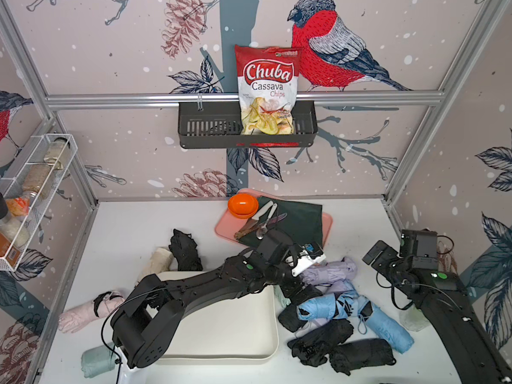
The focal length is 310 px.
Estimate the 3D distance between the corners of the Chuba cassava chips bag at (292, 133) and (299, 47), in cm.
22.3
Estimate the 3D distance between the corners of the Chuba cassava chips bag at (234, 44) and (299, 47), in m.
0.175
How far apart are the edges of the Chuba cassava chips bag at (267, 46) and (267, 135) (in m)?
0.232
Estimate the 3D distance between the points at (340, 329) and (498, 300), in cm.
39.4
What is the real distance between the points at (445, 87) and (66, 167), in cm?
112.5
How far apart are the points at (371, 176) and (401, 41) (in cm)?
49.8
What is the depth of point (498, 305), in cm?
79.0
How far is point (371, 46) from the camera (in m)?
0.870
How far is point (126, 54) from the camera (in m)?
0.881
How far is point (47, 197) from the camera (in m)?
0.805
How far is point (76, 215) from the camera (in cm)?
117.9
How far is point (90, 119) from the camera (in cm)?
100.9
